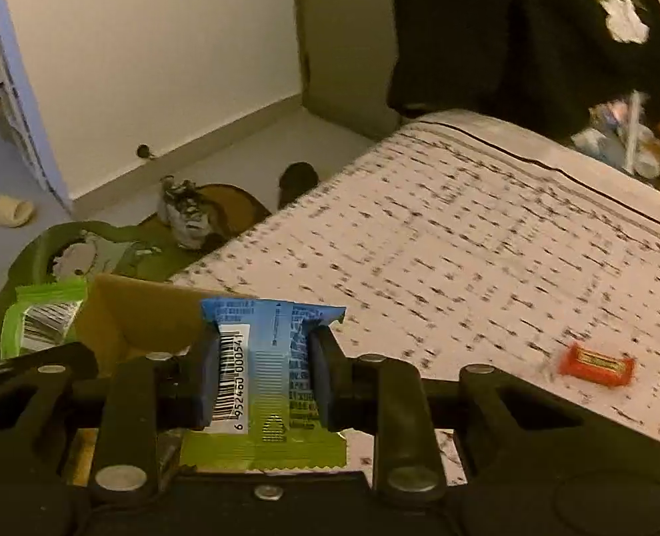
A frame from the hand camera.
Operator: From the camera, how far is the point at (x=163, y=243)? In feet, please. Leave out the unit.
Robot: 4.1
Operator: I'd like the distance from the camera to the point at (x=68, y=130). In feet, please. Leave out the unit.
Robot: 3.9
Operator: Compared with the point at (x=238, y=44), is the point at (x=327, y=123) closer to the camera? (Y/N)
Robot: N
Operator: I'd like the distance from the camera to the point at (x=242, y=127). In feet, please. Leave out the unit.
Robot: 5.2
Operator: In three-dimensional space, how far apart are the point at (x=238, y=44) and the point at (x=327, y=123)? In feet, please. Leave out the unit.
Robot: 1.4
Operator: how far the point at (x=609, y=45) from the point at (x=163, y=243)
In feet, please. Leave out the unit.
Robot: 3.6
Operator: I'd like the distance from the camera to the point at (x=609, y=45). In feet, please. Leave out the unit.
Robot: 2.0
